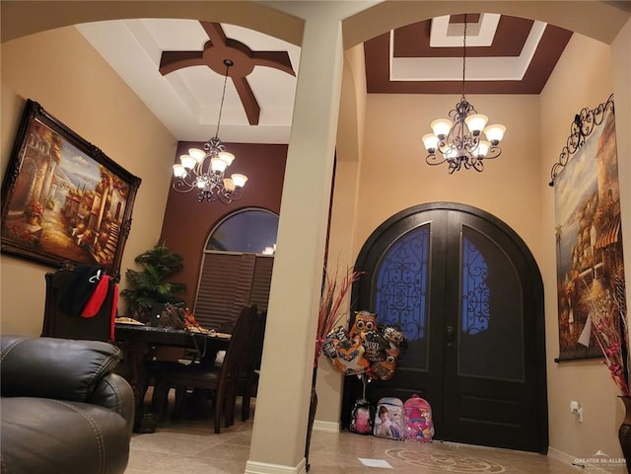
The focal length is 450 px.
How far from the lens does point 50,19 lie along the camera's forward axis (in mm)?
3363

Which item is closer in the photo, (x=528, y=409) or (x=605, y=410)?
(x=605, y=410)

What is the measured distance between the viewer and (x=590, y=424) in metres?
3.46

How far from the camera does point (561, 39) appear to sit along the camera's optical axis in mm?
4512

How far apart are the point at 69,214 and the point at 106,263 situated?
2.99ft

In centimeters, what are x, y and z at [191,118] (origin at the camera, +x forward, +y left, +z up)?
(677, 187, 178)

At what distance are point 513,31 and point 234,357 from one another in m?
4.31

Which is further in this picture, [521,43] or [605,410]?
[521,43]

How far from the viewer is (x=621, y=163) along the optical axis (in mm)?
2613

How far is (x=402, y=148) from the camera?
5465 millimetres

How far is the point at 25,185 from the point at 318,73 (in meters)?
3.49

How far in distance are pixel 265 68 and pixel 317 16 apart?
10.4 feet

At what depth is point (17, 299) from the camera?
455 cm

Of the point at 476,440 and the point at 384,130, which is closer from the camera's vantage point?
the point at 476,440

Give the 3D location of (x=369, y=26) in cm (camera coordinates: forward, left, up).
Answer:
(289, -35, 136)

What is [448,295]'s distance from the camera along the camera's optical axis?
4879mm

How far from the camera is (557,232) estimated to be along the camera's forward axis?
14.3 ft

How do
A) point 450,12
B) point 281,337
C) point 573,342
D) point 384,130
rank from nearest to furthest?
point 281,337
point 450,12
point 573,342
point 384,130

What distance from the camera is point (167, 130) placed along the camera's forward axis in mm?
7141

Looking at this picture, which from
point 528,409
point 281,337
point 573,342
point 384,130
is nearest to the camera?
point 281,337

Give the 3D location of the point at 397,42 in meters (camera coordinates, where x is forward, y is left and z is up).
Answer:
(5.10, -0.94, 2.21)

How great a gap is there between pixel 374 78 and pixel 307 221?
3596mm

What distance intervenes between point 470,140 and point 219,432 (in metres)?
3.40
